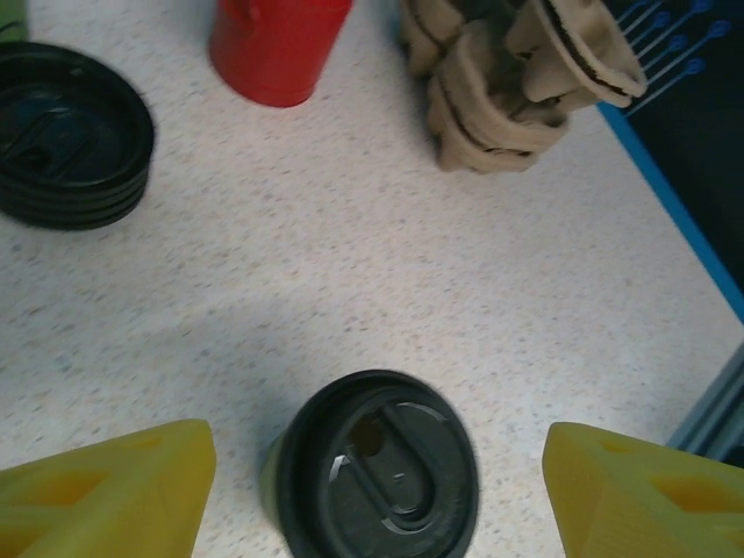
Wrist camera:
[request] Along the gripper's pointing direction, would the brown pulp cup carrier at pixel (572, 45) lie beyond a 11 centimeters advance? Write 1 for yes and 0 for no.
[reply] 1
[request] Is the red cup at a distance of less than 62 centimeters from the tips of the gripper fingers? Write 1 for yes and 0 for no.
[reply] 1
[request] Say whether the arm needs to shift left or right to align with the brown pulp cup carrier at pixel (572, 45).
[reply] Right
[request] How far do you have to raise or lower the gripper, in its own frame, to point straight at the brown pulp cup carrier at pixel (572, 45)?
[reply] 7.5 centimeters up
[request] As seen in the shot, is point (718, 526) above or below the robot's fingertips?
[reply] Below
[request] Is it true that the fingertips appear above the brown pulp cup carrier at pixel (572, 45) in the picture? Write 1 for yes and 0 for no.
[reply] 0
